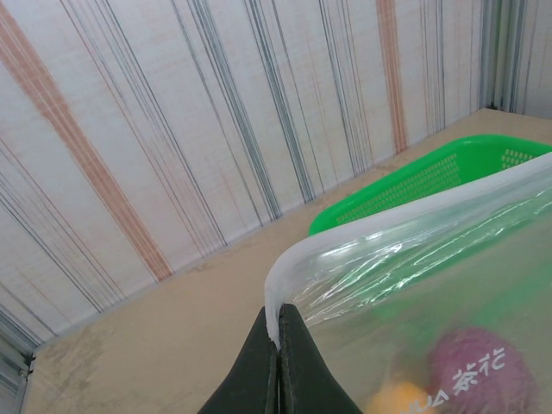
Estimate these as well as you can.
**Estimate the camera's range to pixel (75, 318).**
It's about 64.4 cm away.

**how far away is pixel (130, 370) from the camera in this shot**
Maybe 50.7 cm.

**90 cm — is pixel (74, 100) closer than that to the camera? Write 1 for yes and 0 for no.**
1

